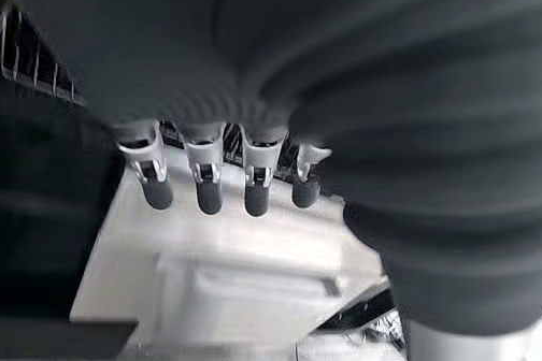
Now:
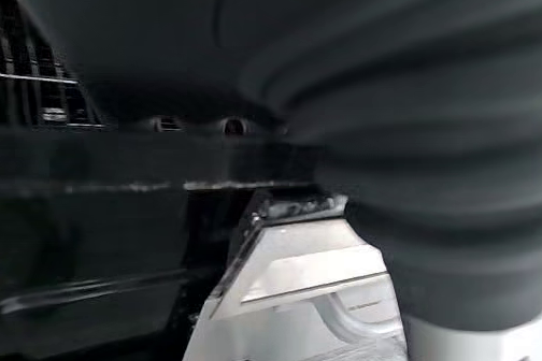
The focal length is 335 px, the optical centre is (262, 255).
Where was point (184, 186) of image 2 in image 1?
[119, 147]
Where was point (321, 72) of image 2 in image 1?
on the gripper
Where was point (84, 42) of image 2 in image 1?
on the gripper
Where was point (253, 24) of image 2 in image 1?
on the gripper
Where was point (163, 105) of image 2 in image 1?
on the gripper
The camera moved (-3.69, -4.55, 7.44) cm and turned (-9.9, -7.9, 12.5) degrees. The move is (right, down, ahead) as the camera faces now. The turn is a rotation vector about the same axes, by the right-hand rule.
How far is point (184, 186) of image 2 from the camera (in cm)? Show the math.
Match in image 1: (119, 147)
Lens distortion: small
Without the rotation = (119, 147) rotated by (9.9, 7.9, -12.5) degrees = (137, 117)
Shift in y = 117 − 186 = -69 px
Pixels from centre = 117 − 255 = -138 px
Depth = (focal length × move down − pixels from centre × move ahead) ÷ shift = (335 × (-4.55) − (-138) × 7.44) ÷ (-69) = (-1524.25 − (-1026.72)) ÷ (-69) = -497.53 ÷ (-69) = 7.2 cm
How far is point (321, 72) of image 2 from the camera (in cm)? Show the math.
Match in image 1: it moves with the camera, so can't triangulate
Depth by eye ≈ 5.3 cm
